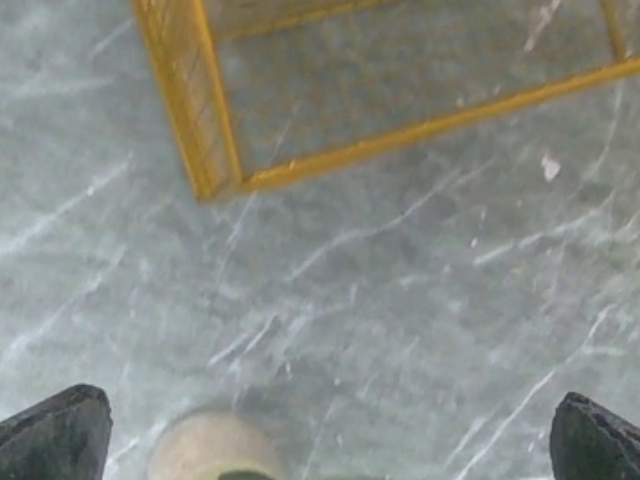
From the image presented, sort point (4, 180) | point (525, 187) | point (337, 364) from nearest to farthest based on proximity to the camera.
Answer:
1. point (4, 180)
2. point (337, 364)
3. point (525, 187)

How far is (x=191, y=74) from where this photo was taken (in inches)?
14.98

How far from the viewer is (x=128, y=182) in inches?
14.79

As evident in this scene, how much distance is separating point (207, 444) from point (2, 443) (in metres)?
0.23

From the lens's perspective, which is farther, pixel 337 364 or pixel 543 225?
pixel 543 225

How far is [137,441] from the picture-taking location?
1.219 feet

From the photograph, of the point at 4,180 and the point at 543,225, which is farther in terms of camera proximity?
the point at 543,225

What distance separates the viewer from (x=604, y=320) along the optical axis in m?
0.44

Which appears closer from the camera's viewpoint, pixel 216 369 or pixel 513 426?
pixel 216 369

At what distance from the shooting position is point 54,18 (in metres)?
0.37

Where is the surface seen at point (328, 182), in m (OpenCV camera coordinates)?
(0.005, -0.028, 0.400)

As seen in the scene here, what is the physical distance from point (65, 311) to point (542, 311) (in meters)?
0.25

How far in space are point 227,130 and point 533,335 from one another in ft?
0.77

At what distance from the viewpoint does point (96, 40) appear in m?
0.38

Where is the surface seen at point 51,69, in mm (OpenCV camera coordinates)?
(-123, -77, 369)

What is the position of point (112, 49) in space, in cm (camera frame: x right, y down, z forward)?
(-9.6, -8.8, 37.6)

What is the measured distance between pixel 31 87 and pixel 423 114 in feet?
0.63

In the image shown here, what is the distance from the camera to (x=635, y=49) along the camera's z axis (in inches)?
17.49

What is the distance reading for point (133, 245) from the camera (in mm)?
375

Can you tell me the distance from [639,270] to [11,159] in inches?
13.39

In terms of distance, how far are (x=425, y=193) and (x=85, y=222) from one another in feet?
0.56

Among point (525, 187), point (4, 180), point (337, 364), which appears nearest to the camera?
point (4, 180)

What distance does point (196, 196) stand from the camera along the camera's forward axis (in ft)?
1.25
